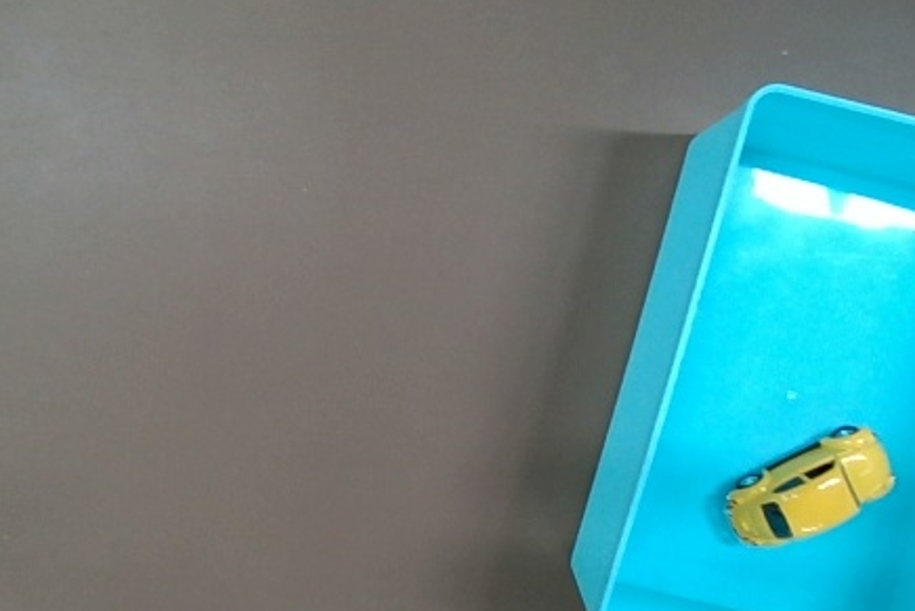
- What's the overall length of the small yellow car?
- 10.4cm
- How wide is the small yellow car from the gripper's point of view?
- 5.0cm
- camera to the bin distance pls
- 45.6cm
